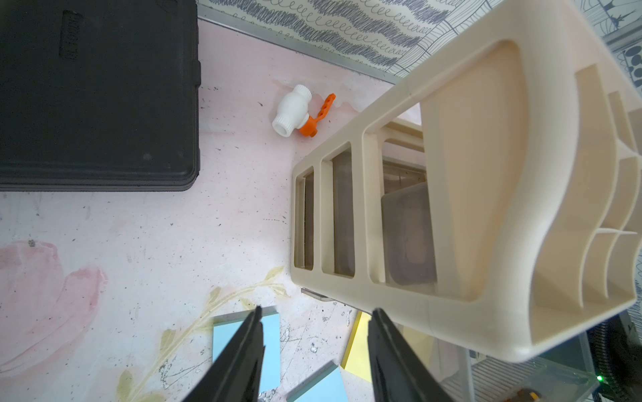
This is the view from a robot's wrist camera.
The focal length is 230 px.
1. The black case near [101, 66] — how much sideways and how much up or down to line up, in meters? Roughly is fine. Number only. Positive means right and down.
(-0.19, -0.09)
2. What advance is still needed to bring the fingertips level with the black case near [101, 66], in meters? Roughly is fine. Number only.
0.16
